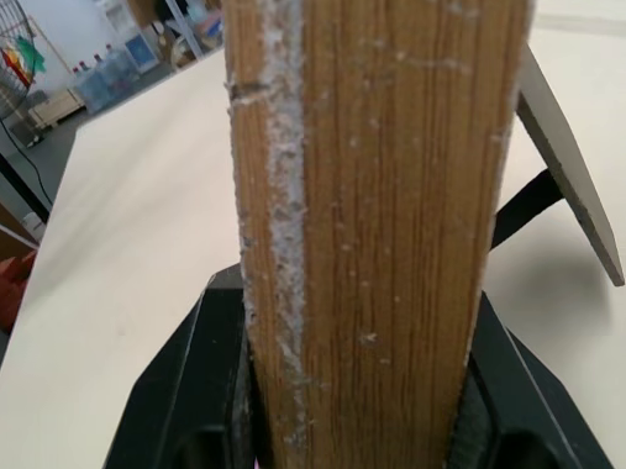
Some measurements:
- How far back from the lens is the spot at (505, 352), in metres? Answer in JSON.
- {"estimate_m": 0.066}
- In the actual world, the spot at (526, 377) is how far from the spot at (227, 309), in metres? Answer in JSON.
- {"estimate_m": 0.041}
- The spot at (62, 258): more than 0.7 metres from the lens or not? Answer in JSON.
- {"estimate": false}
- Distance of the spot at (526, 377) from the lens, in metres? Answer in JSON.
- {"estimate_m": 0.062}
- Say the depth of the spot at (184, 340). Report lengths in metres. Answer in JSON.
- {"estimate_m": 0.065}
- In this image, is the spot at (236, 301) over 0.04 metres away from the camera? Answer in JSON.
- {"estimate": true}
